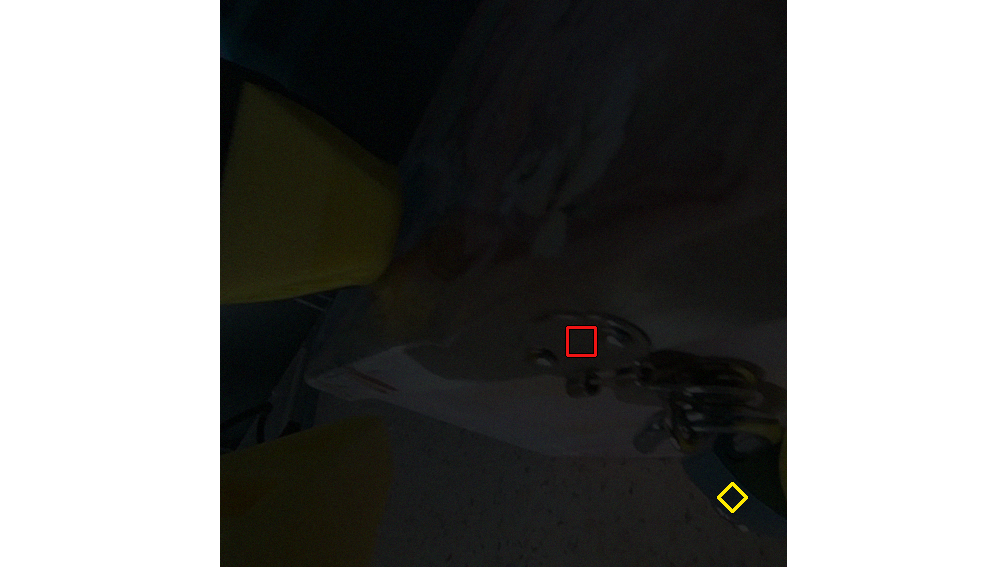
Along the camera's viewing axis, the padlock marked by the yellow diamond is ninety-three millimetres out.
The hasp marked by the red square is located twenty-nine millimetres from the end effector's fingertips.
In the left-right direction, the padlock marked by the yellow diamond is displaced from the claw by twenty-six millimetres to the right.
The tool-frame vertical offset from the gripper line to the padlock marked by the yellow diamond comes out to nine millimetres down.
